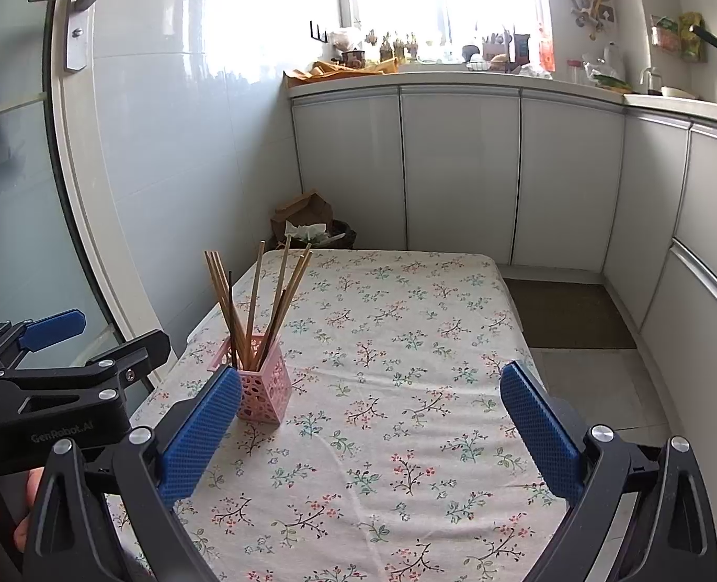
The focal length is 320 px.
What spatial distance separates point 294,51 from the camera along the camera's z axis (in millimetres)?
977

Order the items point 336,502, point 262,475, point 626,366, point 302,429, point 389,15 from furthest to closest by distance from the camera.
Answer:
point 389,15 → point 626,366 → point 302,429 → point 262,475 → point 336,502

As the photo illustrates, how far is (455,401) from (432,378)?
0.184 ft

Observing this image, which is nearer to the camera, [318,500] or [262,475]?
[318,500]

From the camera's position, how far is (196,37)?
53.7cm

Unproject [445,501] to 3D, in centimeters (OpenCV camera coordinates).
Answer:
(9.0, 22.9, 28.4)

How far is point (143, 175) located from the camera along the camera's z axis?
0.52 m

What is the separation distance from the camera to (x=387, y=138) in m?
1.01

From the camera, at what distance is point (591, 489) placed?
1.83 inches

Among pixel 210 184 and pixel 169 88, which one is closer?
pixel 169 88

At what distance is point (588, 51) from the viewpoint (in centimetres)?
91.6

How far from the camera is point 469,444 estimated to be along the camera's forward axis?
0.34m

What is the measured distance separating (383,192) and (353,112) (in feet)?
1.02

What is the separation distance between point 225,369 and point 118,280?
0.43 m

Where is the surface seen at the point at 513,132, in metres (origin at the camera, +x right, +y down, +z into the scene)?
(0.505, -0.516, 0.876)

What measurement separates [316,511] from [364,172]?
3.454 feet

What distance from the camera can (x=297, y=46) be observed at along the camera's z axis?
98.7 cm

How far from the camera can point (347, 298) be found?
0.64 meters

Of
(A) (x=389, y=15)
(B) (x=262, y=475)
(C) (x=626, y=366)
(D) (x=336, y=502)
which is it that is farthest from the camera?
(A) (x=389, y=15)

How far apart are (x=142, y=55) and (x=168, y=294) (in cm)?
54.2

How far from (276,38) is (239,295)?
0.91 m

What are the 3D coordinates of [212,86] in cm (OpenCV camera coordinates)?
(-38.8, -52.6, 65.1)

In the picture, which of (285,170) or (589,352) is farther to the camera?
(285,170)
